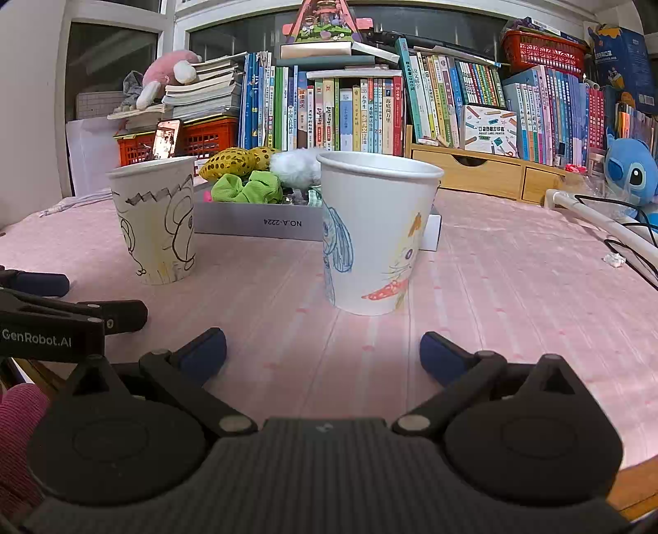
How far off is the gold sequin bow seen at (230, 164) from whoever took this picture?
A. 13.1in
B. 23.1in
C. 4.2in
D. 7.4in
A.
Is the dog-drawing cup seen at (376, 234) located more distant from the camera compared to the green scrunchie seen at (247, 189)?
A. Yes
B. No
B.
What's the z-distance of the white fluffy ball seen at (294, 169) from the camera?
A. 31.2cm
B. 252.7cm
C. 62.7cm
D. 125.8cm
A.
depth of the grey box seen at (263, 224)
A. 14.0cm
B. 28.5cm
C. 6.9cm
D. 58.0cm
B.
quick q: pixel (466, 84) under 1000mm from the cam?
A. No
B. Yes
B.
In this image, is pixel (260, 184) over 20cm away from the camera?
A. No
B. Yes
B.
